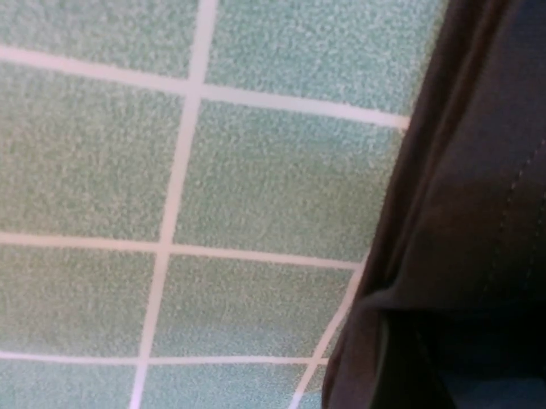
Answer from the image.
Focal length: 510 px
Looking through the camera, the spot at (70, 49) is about 3.2 in away.
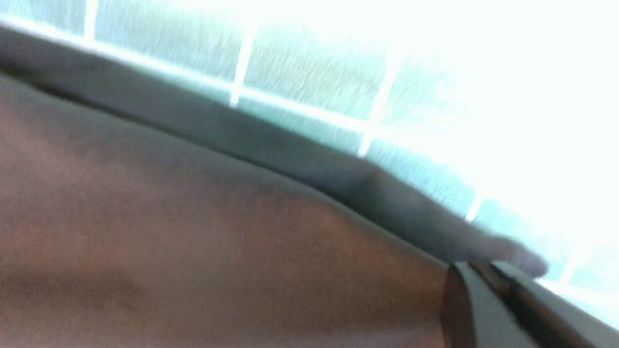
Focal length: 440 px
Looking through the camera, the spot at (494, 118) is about 5.6 in away.
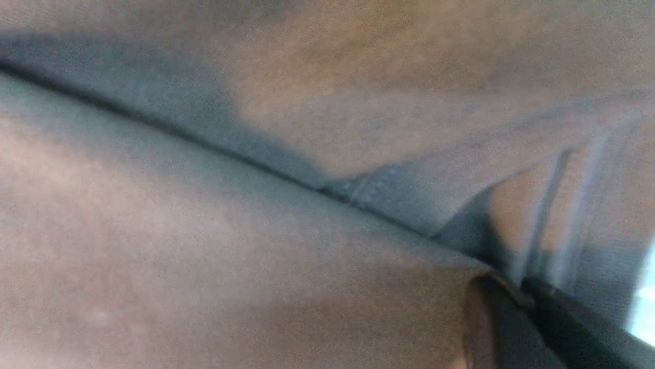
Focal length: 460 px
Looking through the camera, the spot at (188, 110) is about 3.8 in away.
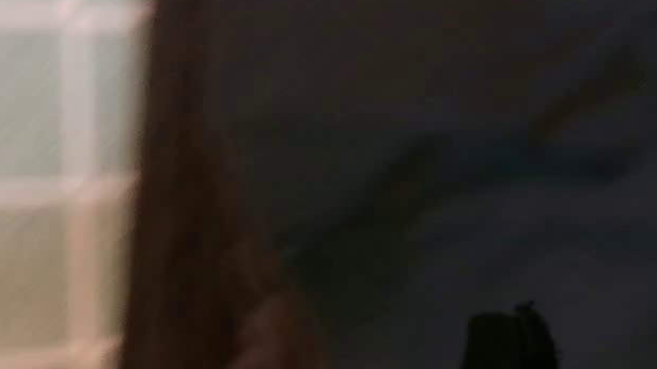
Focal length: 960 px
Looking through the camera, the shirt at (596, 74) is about 12.0 in away.
